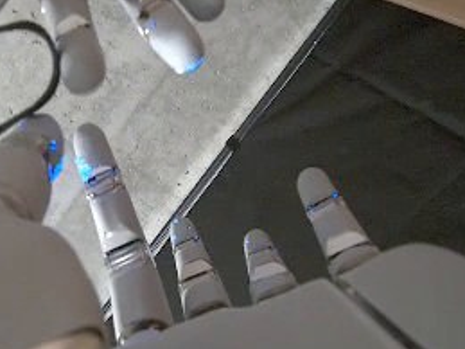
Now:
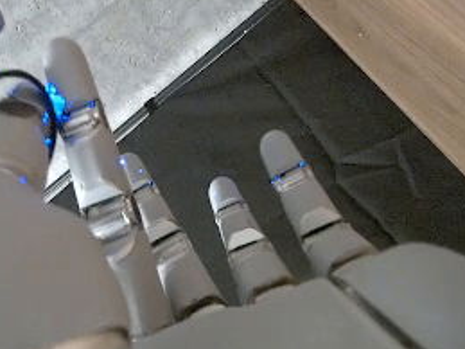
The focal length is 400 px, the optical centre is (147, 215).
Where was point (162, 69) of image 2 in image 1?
[236, 105]
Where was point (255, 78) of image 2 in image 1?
[340, 81]
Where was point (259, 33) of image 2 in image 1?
[331, 38]
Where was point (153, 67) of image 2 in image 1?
[227, 106]
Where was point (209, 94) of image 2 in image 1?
[291, 113]
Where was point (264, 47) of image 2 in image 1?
[341, 49]
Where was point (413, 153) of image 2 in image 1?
out of view
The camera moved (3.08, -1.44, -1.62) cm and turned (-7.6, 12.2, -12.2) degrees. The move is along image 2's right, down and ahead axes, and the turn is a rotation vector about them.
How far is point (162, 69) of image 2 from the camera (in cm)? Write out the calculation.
Same point in image 1: (236, 105)
Lens distortion: small, but non-square pixels can throw off triangulation
Depth by eye ≈ 86.7 cm
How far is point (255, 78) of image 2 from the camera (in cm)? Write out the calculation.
Same point in image 1: (340, 81)
Lens distortion: small, but non-square pixels can throw off triangulation
Depth by eye ≈ 74.3 cm
